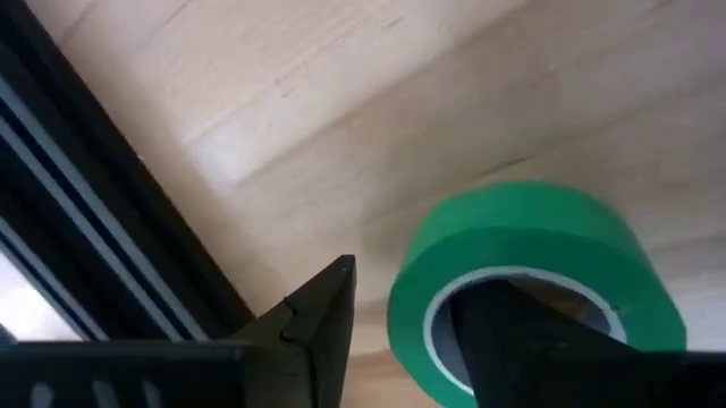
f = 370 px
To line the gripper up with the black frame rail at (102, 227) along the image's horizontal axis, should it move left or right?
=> left
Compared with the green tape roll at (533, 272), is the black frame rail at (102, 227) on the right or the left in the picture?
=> left
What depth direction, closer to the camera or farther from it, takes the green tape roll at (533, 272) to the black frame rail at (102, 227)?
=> farther
